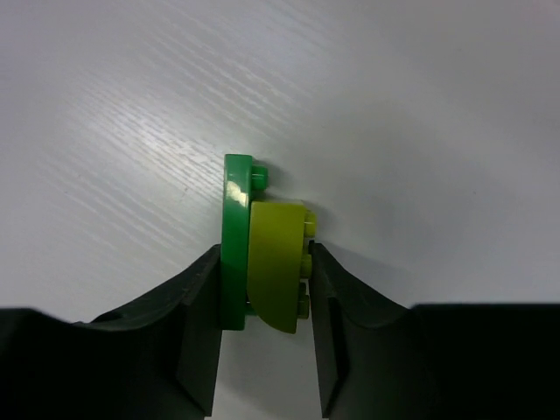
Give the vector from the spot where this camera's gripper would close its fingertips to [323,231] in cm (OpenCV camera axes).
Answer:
(2.4, -0.9, 0.1)

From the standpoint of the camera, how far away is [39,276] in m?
0.15

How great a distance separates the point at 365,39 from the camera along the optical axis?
0.14 m

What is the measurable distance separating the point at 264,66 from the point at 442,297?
12.8cm

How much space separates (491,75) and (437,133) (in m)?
0.03

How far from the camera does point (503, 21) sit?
142 millimetres

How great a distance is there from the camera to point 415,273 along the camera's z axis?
152 millimetres

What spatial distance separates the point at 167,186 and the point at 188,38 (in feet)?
0.21

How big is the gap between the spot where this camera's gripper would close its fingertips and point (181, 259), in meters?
0.04

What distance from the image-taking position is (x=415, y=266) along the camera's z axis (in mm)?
152

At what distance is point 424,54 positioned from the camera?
143 millimetres

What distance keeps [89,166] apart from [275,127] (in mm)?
82

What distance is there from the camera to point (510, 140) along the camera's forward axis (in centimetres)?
14.7

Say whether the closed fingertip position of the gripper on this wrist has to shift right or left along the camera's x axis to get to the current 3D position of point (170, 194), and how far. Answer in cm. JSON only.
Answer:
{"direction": "left", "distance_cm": 4.3}

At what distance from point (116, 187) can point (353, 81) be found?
112mm

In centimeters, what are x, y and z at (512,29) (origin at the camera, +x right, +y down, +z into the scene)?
(9.6, -7.6, 14.2)

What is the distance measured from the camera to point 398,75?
144 millimetres

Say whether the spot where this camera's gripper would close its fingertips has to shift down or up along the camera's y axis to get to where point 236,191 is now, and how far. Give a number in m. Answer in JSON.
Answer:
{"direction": "up", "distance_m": 0.025}

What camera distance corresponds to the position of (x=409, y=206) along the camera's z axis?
150mm

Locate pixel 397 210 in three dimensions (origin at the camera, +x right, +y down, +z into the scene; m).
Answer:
(0.050, 0.000, 0.150)

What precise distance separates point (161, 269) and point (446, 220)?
5.04 inches

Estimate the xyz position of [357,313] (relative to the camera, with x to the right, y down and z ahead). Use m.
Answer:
(0.016, 0.022, 0.074)
